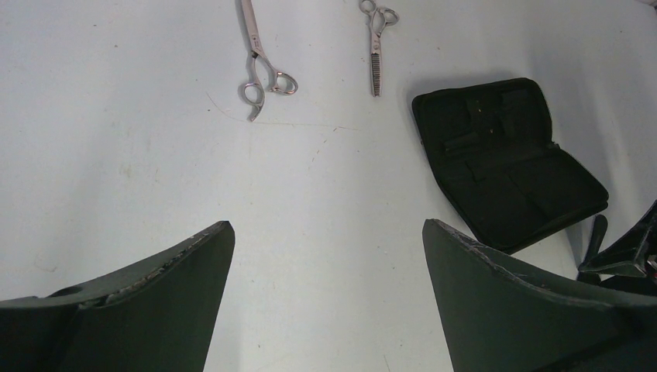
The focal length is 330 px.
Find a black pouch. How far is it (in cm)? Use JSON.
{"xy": [521, 190], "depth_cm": 40.7}
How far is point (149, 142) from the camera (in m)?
0.305
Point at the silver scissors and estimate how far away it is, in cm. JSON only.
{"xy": [384, 15], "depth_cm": 44.2}
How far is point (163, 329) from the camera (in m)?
0.088
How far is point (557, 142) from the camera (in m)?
0.484
